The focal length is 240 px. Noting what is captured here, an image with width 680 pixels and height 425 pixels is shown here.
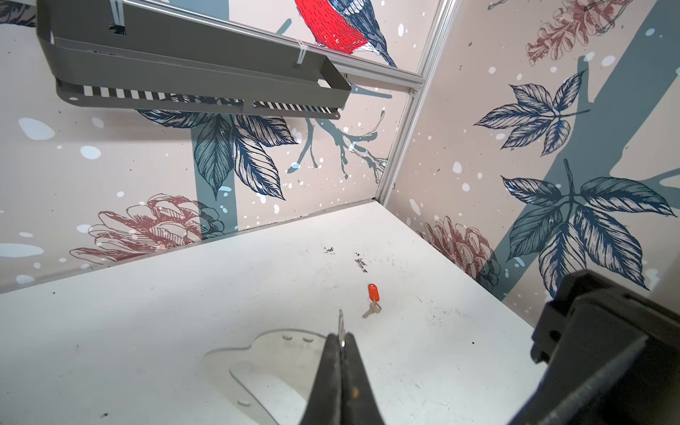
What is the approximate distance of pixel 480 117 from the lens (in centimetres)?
66.4

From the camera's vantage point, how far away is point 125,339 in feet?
1.237

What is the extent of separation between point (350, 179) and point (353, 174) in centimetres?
2.1

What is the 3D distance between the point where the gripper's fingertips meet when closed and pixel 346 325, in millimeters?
428

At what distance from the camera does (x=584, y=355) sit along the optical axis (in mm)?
93

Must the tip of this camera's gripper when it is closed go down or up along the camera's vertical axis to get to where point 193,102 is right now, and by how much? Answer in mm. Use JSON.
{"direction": "up", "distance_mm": 189}

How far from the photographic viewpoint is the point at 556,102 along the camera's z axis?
0.536m

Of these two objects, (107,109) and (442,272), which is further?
(442,272)

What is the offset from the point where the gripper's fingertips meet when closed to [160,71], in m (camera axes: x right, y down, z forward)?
(-0.208, -0.200, 0.187)

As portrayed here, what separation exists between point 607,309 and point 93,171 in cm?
63.9

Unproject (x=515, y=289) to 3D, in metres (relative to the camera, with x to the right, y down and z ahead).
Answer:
(0.498, 0.215, 0.672)

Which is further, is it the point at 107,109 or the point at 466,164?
the point at 466,164

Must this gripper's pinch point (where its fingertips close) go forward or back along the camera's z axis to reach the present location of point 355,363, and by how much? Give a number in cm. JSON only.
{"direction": "back", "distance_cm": 1.8}

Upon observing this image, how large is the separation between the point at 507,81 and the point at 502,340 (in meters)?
0.584

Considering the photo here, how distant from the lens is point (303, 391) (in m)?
0.375

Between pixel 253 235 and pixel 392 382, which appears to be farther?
pixel 253 235

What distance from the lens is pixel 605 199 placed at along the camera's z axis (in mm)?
503

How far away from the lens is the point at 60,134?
0.374m

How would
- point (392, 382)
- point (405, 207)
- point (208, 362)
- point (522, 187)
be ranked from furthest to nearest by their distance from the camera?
point (405, 207) > point (522, 187) > point (392, 382) > point (208, 362)

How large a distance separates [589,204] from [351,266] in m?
0.548

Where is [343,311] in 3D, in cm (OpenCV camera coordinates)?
(1.1, 20.8, 51.0)

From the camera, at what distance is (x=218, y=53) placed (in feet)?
1.318

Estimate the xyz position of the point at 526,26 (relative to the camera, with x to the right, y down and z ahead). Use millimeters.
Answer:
(437, -392, 554)

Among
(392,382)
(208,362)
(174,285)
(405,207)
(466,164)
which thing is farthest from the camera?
(405,207)

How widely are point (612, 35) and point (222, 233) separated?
93.1cm

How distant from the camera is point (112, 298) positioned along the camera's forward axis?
16.62 inches

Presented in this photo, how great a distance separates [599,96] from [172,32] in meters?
0.786
